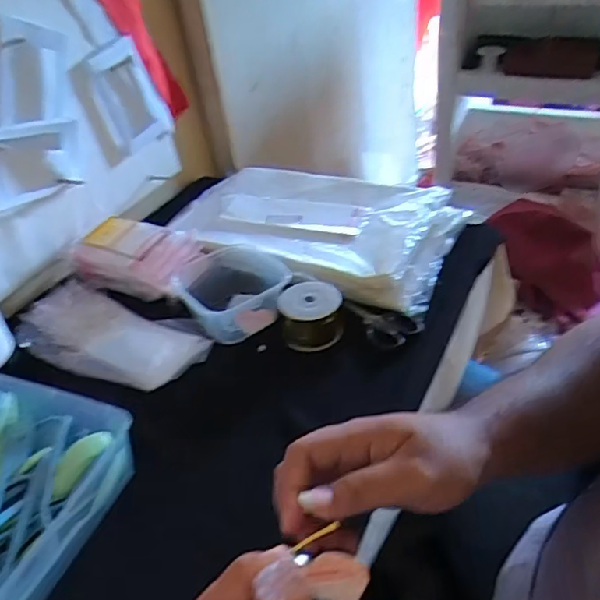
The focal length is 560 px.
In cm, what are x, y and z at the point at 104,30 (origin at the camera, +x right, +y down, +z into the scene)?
(-26.5, -36.4, 75.9)

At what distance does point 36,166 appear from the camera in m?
0.725

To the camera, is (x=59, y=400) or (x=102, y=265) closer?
(x=59, y=400)

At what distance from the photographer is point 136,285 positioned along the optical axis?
0.730 metres

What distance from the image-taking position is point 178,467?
1.846 feet

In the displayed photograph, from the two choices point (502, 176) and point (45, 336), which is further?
point (502, 176)

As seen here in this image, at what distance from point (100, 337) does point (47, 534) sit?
0.880 ft

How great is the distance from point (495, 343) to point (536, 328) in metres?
0.106

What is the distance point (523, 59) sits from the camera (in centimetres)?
131.3

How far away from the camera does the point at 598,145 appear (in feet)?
4.715

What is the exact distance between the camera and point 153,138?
892mm

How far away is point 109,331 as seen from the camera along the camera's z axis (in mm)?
685

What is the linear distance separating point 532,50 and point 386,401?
106.5cm

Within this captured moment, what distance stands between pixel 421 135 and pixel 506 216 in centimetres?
127.2

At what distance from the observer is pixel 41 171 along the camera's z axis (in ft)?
2.404

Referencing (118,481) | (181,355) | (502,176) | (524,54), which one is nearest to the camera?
(118,481)

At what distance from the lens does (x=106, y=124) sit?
0.797 metres

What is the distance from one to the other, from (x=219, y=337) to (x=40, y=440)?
220 mm

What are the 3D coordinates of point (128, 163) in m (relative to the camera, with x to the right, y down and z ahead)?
(-0.263, -0.210, 0.861)

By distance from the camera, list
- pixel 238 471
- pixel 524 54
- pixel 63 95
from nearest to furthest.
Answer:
pixel 238 471 → pixel 63 95 → pixel 524 54

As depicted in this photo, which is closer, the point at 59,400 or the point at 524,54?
the point at 59,400

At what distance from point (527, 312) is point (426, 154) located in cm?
151.3

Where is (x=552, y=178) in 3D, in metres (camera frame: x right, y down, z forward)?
(0.671, -0.323, 1.497)
